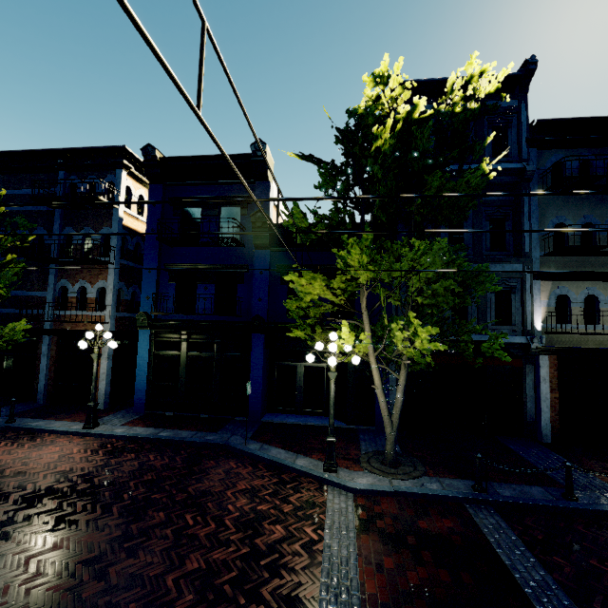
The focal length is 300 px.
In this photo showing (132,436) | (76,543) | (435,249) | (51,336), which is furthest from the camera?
(51,336)

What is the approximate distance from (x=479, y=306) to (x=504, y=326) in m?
1.23

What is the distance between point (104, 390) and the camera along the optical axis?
43.9ft

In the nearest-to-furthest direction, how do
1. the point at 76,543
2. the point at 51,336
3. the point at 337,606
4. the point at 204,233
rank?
the point at 204,233 → the point at 337,606 → the point at 76,543 → the point at 51,336

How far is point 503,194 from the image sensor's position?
8.13 feet

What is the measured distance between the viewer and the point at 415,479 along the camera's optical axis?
7.85 meters

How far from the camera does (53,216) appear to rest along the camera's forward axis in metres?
14.6

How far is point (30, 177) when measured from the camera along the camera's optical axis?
14.9 meters

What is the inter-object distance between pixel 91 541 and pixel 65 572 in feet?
2.30

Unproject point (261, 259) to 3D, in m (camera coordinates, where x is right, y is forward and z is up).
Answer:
(-1.77, 12.75, 1.85)

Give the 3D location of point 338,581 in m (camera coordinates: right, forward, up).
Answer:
(0.54, 4.75, -4.35)

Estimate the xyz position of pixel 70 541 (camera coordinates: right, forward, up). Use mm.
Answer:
(-4181, 5449, -4266)

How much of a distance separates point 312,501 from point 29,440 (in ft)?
31.6

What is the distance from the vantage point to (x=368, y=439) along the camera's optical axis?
1059cm

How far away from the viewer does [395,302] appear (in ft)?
29.2

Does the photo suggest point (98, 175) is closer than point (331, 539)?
No

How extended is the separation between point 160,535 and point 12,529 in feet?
9.15

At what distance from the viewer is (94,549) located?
5.29 meters

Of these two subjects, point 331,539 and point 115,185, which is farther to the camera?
point 115,185

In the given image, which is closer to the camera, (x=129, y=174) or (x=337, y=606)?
(x=337, y=606)

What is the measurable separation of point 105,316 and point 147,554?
11.1 meters

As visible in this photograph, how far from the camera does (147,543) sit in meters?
5.46

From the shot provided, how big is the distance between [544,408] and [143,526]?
12.9m
